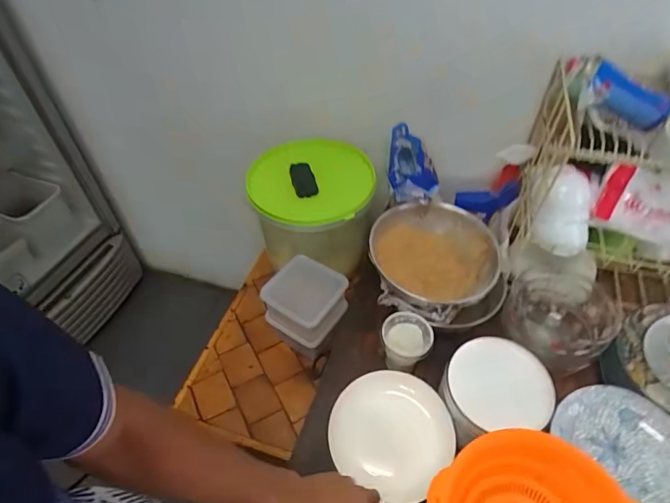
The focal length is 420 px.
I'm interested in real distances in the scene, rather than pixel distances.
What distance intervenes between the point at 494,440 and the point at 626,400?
11.41 inches

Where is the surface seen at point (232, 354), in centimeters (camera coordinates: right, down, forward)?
(-23.4, 23.4, 96.3)

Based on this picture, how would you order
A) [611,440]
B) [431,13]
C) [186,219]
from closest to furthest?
1. [431,13]
2. [611,440]
3. [186,219]

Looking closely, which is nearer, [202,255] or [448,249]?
[448,249]

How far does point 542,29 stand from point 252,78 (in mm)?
419

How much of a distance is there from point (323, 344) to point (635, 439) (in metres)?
0.57

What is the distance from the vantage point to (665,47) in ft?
2.37

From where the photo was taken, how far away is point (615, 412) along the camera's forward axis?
0.70 m

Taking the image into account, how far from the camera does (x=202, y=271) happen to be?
178.8cm

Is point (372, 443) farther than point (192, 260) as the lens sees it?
No

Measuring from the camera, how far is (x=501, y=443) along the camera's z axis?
1.864ft

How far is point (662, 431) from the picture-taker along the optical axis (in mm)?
658

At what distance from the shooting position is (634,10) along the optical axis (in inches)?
25.29

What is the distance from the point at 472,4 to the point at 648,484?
0.72m

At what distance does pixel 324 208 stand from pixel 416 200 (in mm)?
195

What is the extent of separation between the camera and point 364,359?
0.88m

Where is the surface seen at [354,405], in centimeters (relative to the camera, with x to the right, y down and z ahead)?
(3.4, 26.1, 71.9)

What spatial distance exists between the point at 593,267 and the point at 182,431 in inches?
31.78

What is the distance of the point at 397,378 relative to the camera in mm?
727

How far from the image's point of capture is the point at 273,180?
97.2cm

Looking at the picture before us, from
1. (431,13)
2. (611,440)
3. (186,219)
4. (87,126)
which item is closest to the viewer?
(431,13)

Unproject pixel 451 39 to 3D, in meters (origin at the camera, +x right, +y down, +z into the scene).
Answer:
(0.151, -0.275, 0.548)

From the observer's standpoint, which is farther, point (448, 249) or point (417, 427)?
point (448, 249)
